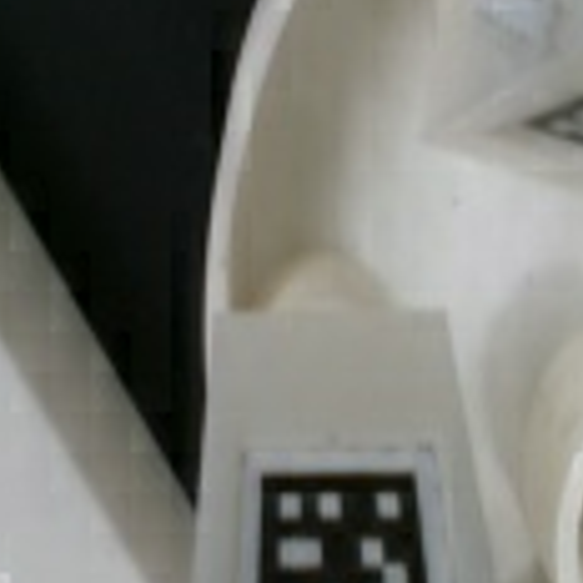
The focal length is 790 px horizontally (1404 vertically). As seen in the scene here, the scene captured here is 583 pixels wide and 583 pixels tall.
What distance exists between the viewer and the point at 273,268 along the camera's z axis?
147mm

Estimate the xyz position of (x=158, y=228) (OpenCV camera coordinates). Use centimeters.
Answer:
(-2.6, -0.7, 15.8)

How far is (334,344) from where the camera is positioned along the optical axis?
9.6 centimetres

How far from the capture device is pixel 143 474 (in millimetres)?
154

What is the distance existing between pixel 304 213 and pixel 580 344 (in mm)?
55

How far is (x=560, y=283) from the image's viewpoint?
0.504 ft

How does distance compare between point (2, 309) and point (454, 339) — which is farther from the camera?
point (454, 339)

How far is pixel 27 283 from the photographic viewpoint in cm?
14.7

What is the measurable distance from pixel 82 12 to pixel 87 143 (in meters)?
0.014

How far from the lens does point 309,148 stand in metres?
0.146

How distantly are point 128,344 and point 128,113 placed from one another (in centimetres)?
2.6

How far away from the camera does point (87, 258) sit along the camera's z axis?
159 millimetres

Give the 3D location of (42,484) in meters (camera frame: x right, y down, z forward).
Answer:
(-0.042, 0.019, 0.135)

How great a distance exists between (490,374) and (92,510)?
77 mm

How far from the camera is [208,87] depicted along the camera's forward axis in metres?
0.155

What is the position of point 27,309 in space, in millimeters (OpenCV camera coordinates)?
(-47, 2, 143)

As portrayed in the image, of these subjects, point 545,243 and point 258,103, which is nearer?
point 258,103

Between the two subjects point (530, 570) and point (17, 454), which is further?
point (530, 570)

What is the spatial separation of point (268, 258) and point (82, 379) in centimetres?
3.8

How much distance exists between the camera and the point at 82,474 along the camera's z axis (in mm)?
135
